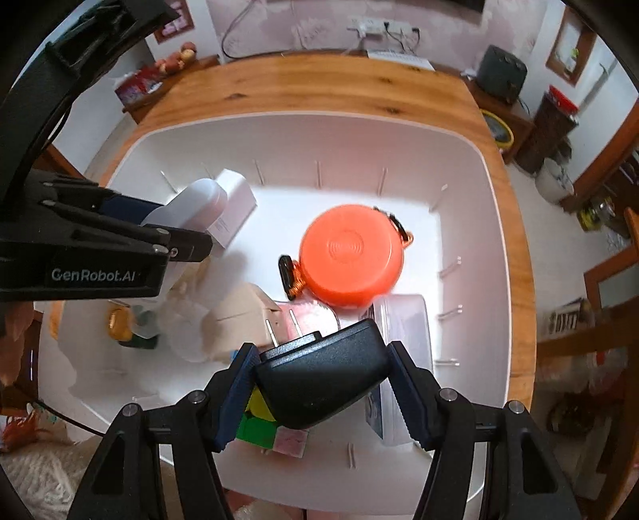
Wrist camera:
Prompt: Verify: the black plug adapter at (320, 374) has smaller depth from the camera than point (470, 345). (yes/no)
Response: yes

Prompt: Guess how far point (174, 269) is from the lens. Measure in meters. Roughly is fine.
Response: 0.13 m

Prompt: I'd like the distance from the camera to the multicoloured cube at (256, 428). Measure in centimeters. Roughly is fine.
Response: 12 cm

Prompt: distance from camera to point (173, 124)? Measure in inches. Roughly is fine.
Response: 11 in

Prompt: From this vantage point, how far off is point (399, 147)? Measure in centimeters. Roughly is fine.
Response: 16 cm

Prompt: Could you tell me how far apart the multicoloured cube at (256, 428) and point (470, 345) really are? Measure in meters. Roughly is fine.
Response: 0.14 m

